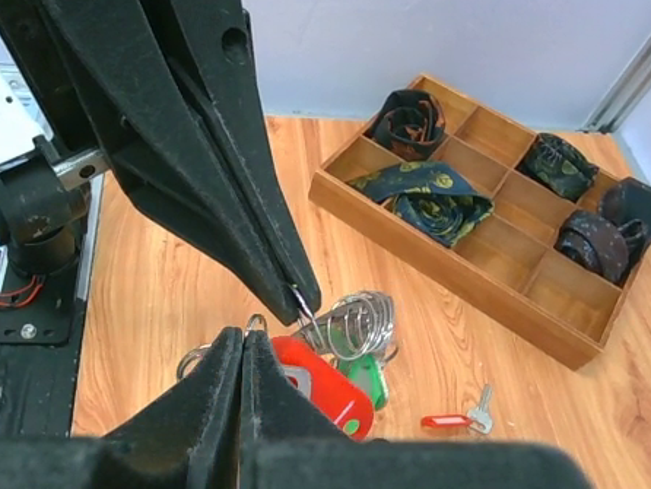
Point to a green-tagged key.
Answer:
(374, 380)

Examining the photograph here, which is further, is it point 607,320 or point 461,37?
point 461,37

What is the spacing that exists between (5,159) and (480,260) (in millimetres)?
502

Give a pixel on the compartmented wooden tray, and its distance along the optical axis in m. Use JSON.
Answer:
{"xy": [434, 275], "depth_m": 0.642}

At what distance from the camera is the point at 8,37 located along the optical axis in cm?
14.0

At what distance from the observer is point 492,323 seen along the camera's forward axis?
24.79 inches

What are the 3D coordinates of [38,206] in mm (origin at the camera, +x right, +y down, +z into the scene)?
(-233, -31, 442)

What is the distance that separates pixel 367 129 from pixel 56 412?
0.467m

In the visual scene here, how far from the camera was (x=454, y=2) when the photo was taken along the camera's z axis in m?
0.740

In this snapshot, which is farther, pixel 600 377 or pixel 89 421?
pixel 600 377

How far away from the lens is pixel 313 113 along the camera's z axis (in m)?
0.851

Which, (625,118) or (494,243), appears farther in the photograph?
(625,118)

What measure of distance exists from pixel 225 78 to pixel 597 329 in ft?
1.889

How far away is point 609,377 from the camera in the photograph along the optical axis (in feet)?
2.027

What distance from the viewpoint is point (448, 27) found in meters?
0.767

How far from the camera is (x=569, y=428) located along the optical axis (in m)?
0.571

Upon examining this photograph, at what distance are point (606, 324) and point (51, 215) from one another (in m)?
0.540

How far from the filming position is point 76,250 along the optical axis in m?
0.548

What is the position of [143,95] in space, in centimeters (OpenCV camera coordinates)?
(-4.7, -3.8, 14.3)
